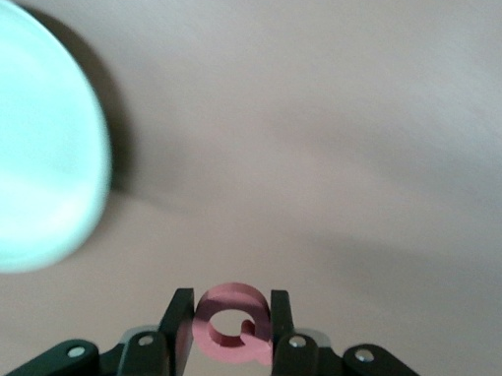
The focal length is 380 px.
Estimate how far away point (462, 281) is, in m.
0.287
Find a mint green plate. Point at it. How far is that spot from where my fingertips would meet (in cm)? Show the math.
Where the fingertips would meet: pixel (231, 322), depth: about 16.4 cm
Mint green plate: pixel (23, 144), depth: about 28.0 cm
Ahead = object depth - fingertip depth = 28.0 - 16.4 = 11.6 cm
Right of the fingertips: about -16.1 cm
Down from the fingertips: about -8.8 cm
Straight-line distance = sqrt(ahead^2 + right^2 + down^2) = sqrt(11.6^2 + (-16.1)^2 + (-8.8)^2) = 21.7 cm
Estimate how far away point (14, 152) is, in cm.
28.2
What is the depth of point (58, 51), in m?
0.248
